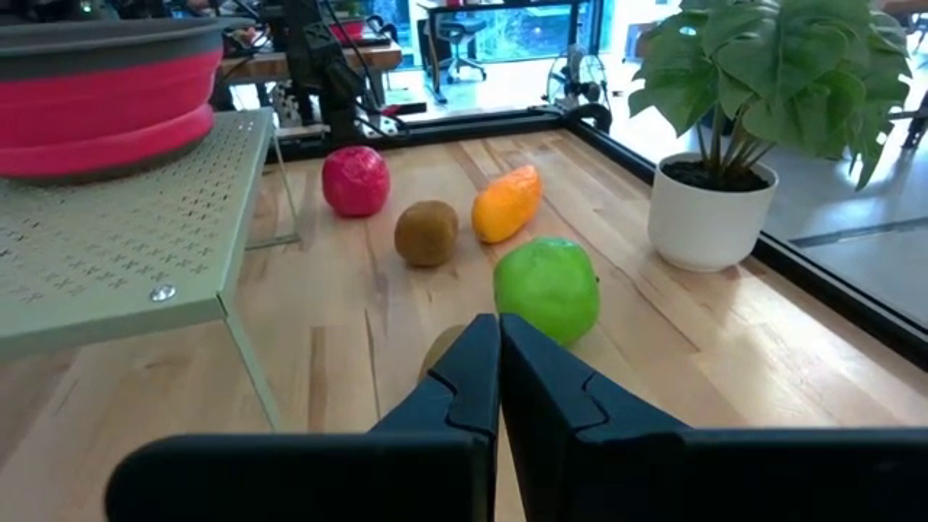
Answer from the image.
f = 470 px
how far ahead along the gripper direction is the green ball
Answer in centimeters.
about 18.8 centimetres
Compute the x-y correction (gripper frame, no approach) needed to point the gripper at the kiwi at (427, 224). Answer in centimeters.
left by 4.1 centimetres and down by 6.4 centimetres
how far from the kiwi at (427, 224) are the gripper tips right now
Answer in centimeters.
about 31.9 centimetres
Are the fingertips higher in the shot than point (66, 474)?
yes
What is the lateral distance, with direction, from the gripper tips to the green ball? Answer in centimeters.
right by 4.5 centimetres
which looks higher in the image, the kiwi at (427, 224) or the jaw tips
the kiwi at (427, 224)
